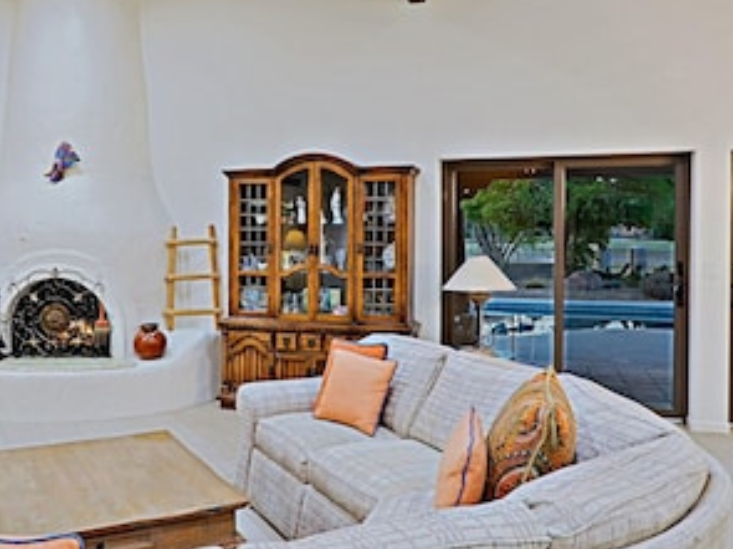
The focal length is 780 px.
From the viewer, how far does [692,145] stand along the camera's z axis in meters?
5.68

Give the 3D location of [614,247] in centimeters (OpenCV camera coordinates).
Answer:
(184, -22, 605)

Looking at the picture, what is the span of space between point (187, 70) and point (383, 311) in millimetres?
2718

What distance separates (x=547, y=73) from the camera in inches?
230

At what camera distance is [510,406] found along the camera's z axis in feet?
8.32

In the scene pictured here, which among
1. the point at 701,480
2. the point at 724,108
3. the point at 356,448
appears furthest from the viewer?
the point at 724,108

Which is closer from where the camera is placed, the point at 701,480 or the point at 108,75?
the point at 701,480

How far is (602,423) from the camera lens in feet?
9.04

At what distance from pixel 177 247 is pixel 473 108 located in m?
2.75

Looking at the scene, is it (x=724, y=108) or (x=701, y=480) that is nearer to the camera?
(x=701, y=480)

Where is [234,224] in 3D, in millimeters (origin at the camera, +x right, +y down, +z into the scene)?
(-1093, -414, 6297)

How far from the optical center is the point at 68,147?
6300 millimetres

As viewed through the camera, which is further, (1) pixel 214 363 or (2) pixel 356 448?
(1) pixel 214 363

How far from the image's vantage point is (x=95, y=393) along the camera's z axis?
578 centimetres

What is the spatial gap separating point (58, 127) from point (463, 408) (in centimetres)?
453

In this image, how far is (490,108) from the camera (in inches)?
236

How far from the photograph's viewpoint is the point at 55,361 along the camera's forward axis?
20.6ft

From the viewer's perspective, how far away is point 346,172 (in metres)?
5.99

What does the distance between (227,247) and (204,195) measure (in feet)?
1.81

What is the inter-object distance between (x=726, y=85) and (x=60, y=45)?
5.13m

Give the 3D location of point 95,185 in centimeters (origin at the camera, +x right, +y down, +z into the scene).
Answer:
(-231, -76, 639)

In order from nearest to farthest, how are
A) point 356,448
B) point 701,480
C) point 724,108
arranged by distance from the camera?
point 701,480
point 356,448
point 724,108

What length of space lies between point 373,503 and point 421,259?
351 cm
